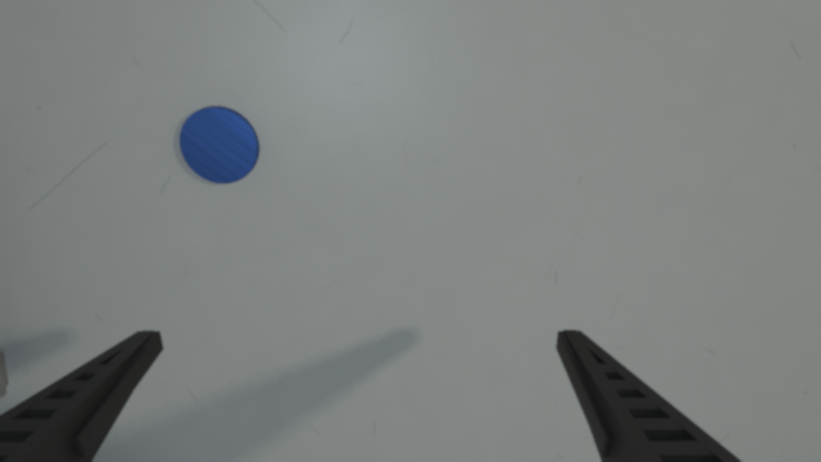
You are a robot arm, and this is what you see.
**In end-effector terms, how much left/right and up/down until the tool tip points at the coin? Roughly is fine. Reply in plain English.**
You'd go 4 cm left and 4 cm up.

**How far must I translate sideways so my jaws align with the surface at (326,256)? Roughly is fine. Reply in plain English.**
Roughly 1 cm left for the surface at (326,256).

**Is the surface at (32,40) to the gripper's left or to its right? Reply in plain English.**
Left for the surface at (32,40).

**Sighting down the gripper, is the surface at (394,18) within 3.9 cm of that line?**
nope

